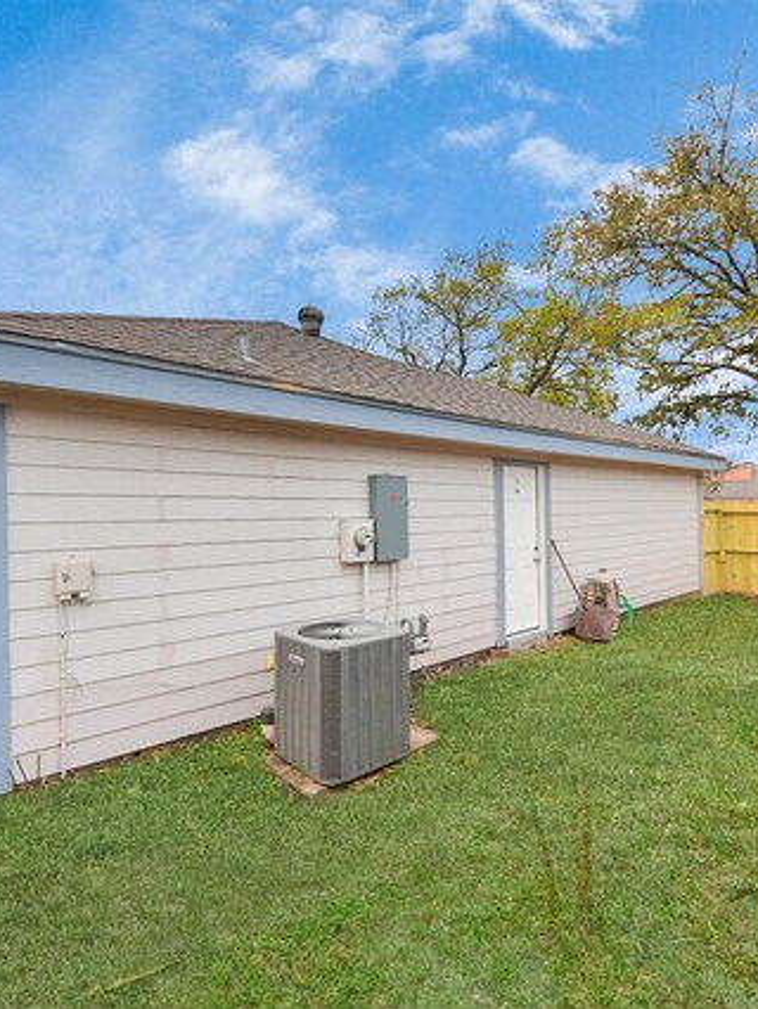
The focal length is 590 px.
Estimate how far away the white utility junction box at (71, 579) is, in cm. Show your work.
Edge pixels: (74, 556), (74, 601)
Actual size ~ 26.0 cm
Size in pixels = 601 - 556 = 45 px
Depth = focal length * actual size / size in pixels = 590 * 26.0 / 45 = 340.9 cm
